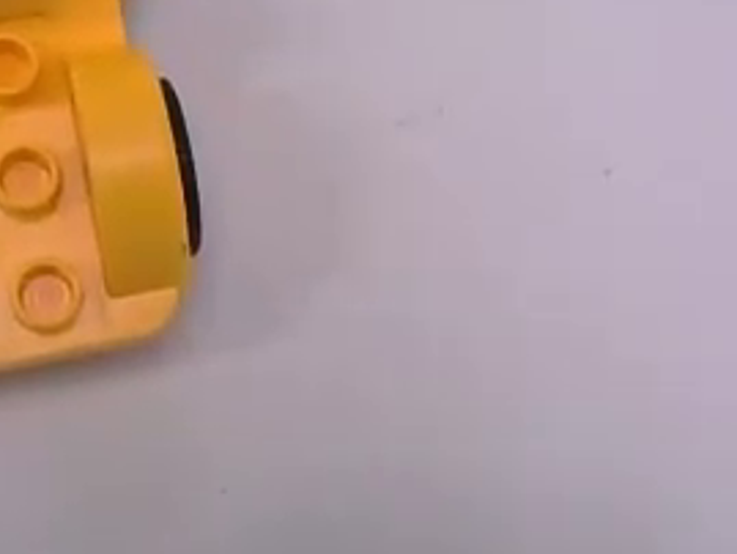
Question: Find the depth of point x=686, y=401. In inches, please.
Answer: 7.3

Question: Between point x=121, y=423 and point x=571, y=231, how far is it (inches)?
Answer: 3.2

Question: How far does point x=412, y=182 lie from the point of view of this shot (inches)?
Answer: 7.1

